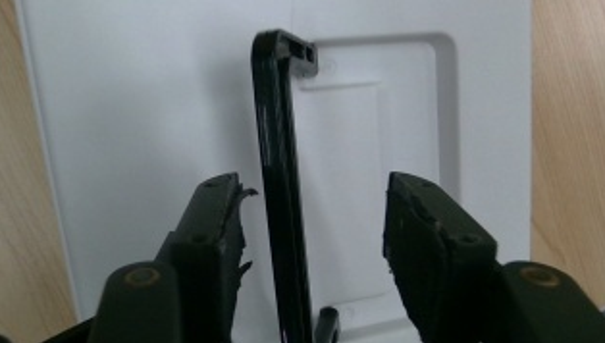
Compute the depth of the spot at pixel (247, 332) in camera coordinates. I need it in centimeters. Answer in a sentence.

The z-distance from the camera to the spot at pixel (247, 332) is 15.9 centimeters.

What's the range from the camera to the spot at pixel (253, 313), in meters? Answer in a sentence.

The z-distance from the camera to the spot at pixel (253, 313) is 0.158 meters.

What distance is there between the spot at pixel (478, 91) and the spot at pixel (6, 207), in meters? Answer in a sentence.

The real-world distance between the spot at pixel (478, 91) and the spot at pixel (6, 207) is approximately 0.181 meters.

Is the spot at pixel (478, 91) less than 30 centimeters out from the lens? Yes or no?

yes

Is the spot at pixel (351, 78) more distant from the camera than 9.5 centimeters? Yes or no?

yes

